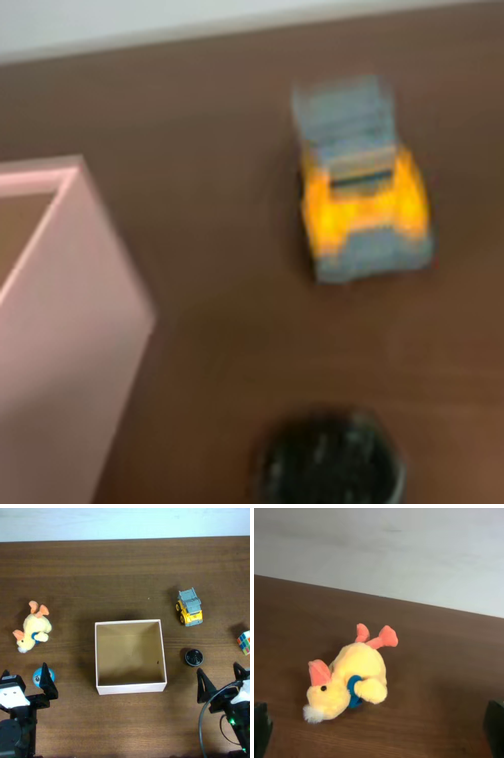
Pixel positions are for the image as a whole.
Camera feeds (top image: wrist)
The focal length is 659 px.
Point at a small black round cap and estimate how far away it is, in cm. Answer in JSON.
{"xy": [329, 474], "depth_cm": 23.2}
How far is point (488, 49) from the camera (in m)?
0.49
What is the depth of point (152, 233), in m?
0.40
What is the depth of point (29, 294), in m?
0.24
